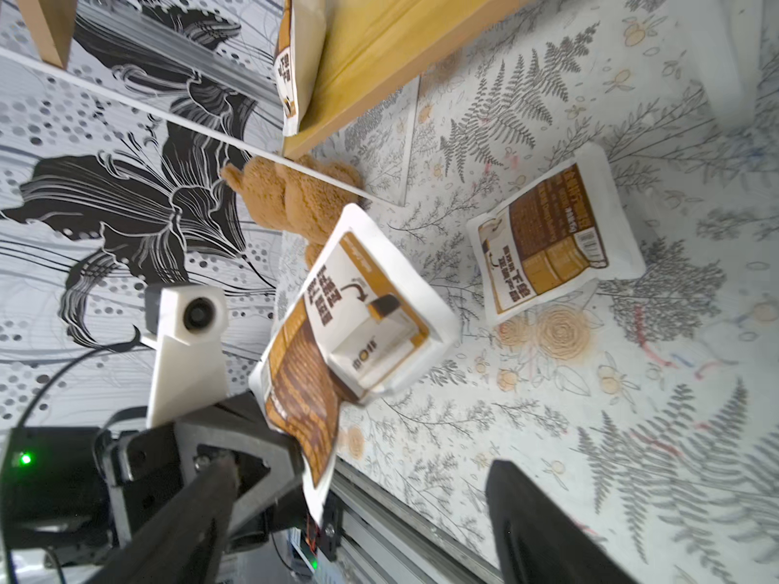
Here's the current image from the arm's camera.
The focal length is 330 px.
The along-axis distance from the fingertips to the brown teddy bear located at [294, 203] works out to 39.6 centimetres.
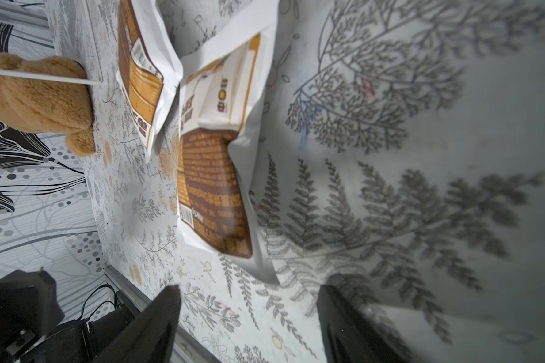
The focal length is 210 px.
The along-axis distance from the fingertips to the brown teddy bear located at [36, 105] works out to 26.0 centimetres.
